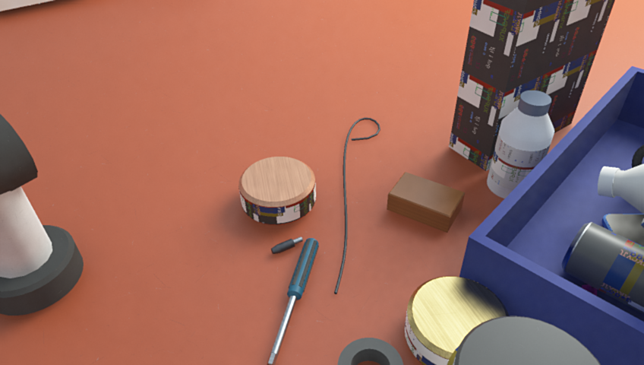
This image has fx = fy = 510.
Camera-to-point (569, 29) range? No need to be exact. Answer: Maybe 556 millimetres.
Camera-to-point (93, 112) range? No need to be exact. Answer: Maybe 740 millimetres.
Camera-to-can at pixel (277, 190) range? No need to be exact. Answer: Maybe 549 millimetres.
Camera-to-bottle at pixel (521, 142) range? No need to be exact. Answer: Maybe 531 millimetres.
Camera-to-point (171, 31) range? No need to be exact. Answer: Maybe 944 millimetres.
Camera-to-block at pixel (425, 201) range? No need to be exact. Answer: Maybe 545 millimetres.
please estimate depth for point (579, 180)
No need to be exact. Answer: It's roughly 599 millimetres from the lens.
